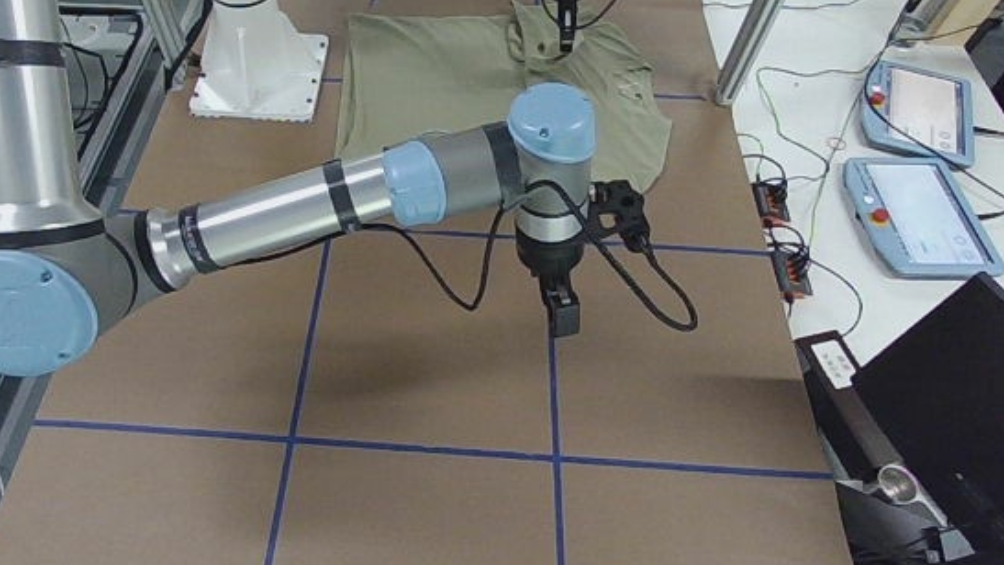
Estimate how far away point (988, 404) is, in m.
0.808
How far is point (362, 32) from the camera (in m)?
1.577
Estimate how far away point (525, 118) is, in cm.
58.5
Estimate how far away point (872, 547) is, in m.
0.995
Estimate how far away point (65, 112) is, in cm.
59.6
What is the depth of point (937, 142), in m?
1.489
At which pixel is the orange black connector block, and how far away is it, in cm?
(769, 195), 138.1 cm
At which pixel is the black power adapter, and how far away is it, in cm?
(828, 362), 113.7 cm
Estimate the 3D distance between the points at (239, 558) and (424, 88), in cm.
97.9
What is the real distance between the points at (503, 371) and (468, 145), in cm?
57.2
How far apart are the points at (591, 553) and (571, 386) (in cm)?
24.7
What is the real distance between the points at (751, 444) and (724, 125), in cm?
68.8
